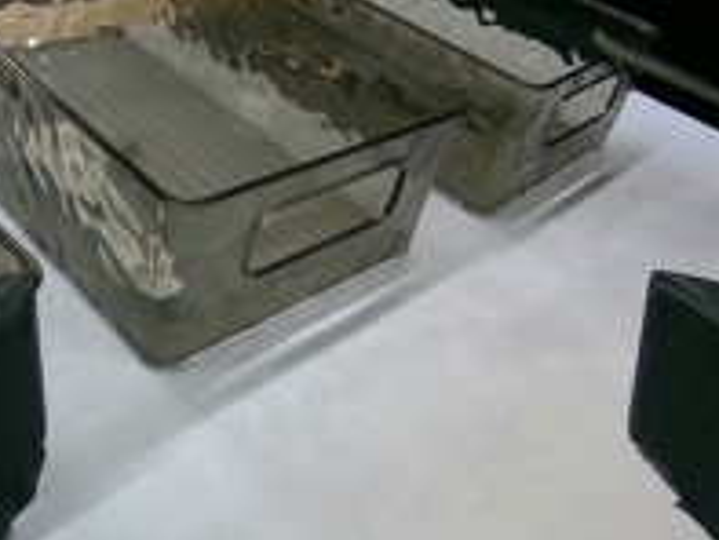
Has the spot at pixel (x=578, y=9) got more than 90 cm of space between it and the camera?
No.
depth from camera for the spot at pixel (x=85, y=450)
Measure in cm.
25.1 cm.
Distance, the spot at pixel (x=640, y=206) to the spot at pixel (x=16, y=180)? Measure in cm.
33.8 cm.
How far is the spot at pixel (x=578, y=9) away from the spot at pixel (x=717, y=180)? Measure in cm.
13.8 cm.
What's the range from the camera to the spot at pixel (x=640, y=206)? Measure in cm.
46.9 cm.
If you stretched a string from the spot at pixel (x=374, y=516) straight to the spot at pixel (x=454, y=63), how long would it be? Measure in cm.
22.7 cm.
